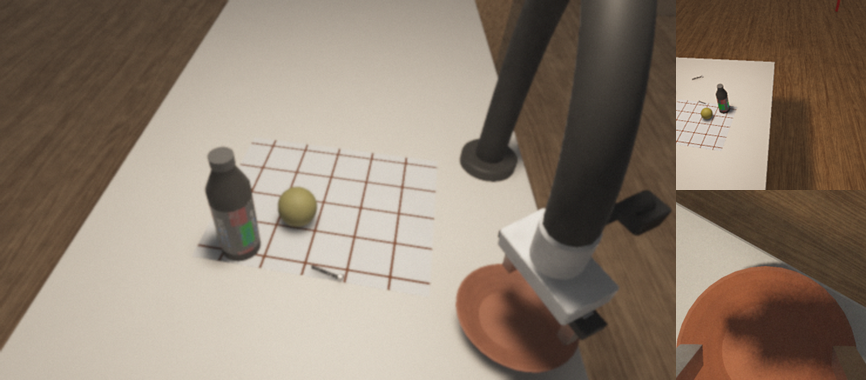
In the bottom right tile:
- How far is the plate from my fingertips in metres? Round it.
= 0.05
